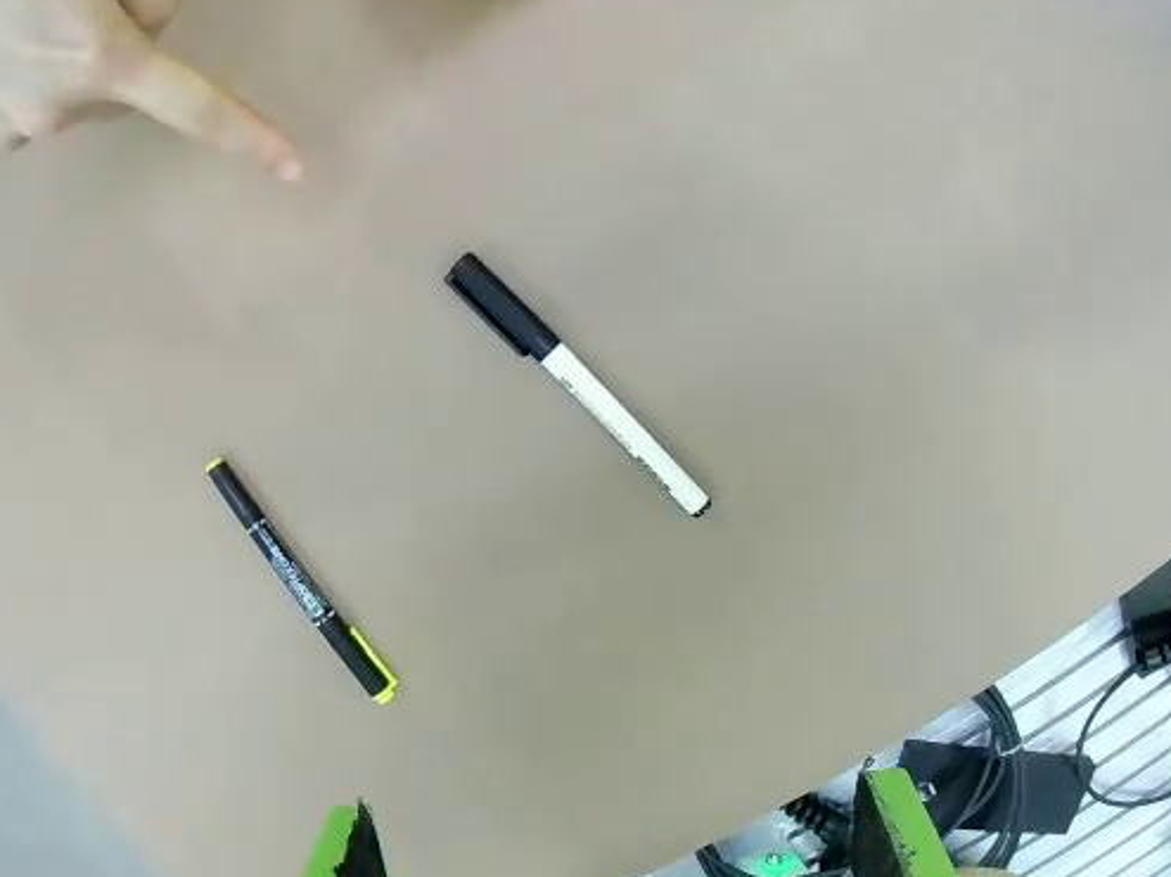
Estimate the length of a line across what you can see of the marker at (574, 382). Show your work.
True size ~ 13.8 cm
Opposite edges: (455, 263), (703, 511)
Size in pixels = sqrt((703 - 455)**2 + (511 - 263)**2) = 351 px
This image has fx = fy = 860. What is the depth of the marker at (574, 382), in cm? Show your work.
Distance from the camera = focal length * true size / size in pixels = 860 * 13.8 / 351 = 33.8 cm
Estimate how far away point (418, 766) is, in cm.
40.5
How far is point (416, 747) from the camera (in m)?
0.402
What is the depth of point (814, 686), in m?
0.365
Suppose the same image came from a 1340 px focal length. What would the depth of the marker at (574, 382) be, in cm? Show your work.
Distance from the camera = focal length * true size / size in pixels = 1340 * 13.8 / 351 = 52.7 cm
